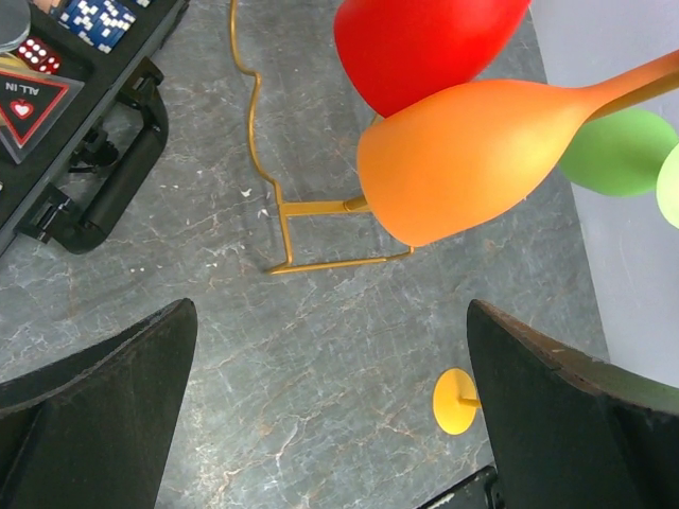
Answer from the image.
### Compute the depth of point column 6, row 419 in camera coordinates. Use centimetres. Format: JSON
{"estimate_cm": 6.3}

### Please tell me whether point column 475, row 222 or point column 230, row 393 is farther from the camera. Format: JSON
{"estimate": "point column 230, row 393"}

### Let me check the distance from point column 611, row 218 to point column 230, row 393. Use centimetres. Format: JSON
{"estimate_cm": 69.9}

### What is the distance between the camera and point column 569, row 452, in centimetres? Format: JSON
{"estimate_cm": 8.5}

